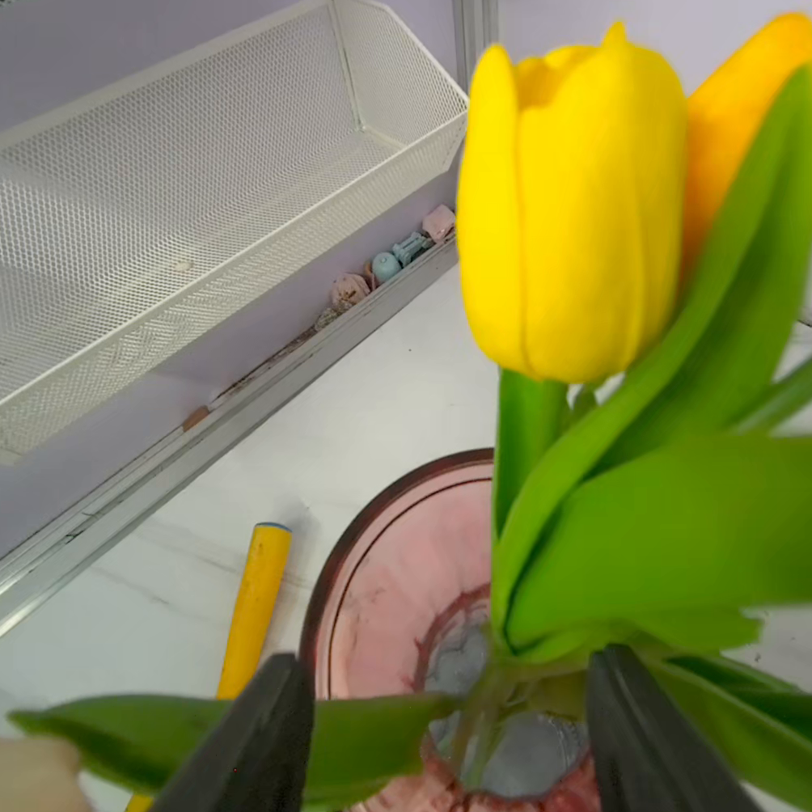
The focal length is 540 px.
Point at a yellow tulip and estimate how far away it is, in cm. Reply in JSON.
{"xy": [575, 143], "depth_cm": 6.4}
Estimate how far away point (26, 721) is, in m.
0.067
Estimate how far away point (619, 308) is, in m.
0.072
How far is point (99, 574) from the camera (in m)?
0.384
